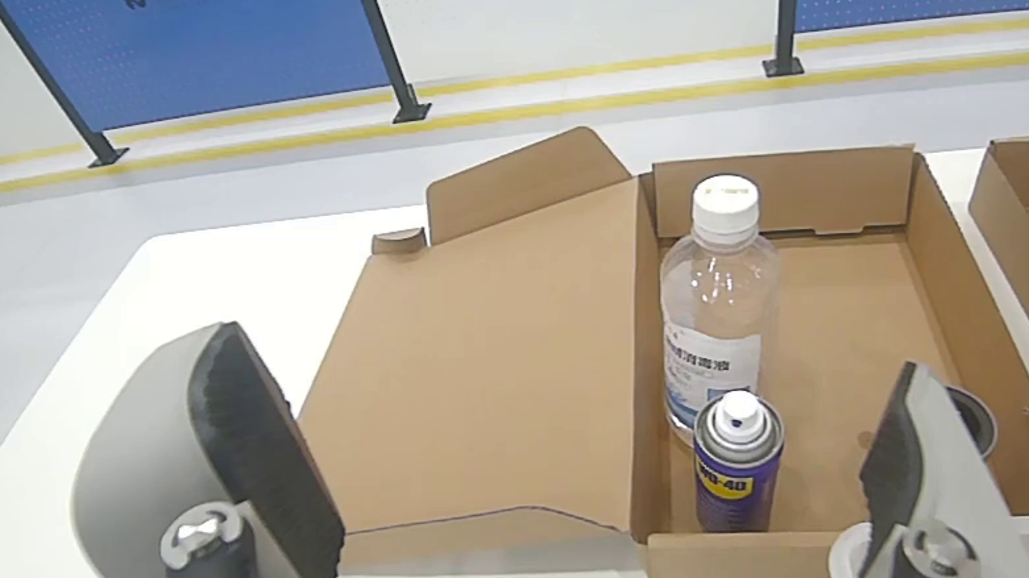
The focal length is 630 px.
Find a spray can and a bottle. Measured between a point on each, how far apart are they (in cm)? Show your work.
Spray can: pixel (739, 432), depth ≈ 29.6 cm
Bottle: pixel (722, 273), depth ≈ 30.4 cm
Gap in the image plane ≈ 7.6 cm
Depth gap = 30.4 − 29.6 = 0.8 cm
Straight-line distance = √(gap in the image plane² + depth gap²) = √(7.6² + 0.8²) = 7.6 cm
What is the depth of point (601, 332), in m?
0.411
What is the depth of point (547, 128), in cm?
225.6
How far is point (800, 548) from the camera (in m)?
0.299
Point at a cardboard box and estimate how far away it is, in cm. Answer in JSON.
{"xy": [488, 403], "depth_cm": 41.3}
